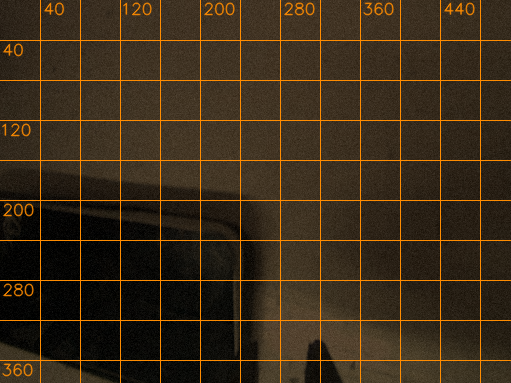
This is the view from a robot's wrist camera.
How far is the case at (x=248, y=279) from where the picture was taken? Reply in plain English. The camera depth at the case at (x=248, y=279) is 14.3cm.
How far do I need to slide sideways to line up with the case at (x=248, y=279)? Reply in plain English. The left/right displacement of the case at (x=248, y=279) relative to the tool tip is 1.2cm to the left.
